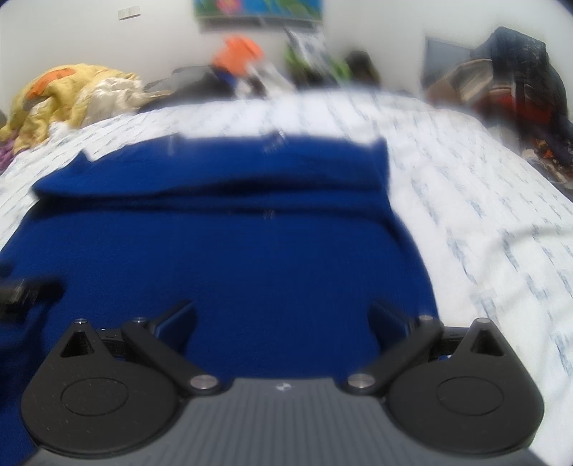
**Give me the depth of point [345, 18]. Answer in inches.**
Point [345, 18] lies at roughly 84.0 in from the camera.

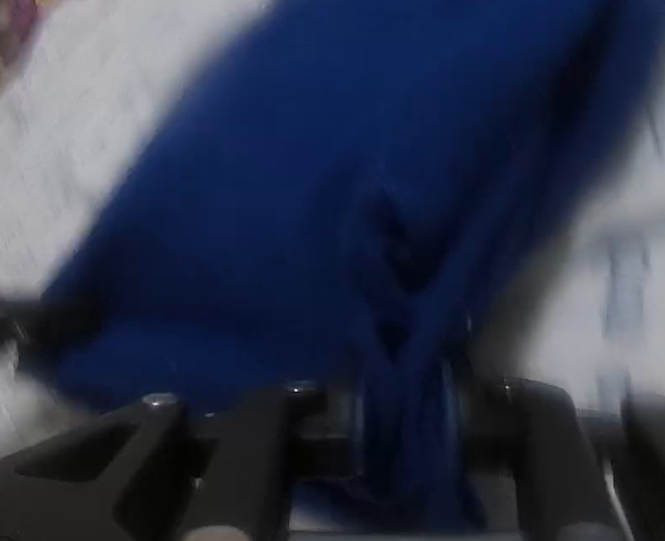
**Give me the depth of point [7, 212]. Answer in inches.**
Point [7, 212] lies at roughly 19.3 in from the camera.

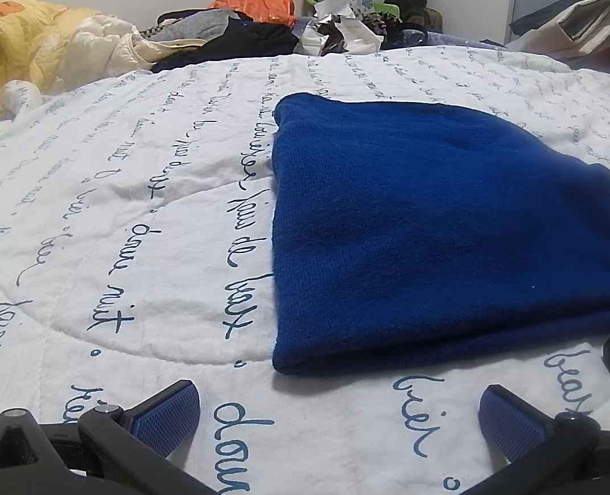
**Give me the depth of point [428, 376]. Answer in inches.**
Point [428, 376] lies at roughly 5.9 in from the camera.

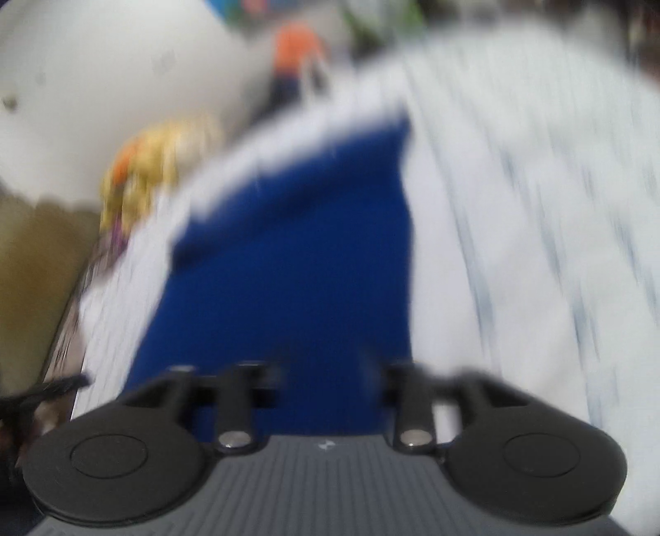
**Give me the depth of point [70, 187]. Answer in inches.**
Point [70, 187] lies at roughly 73.9 in from the camera.

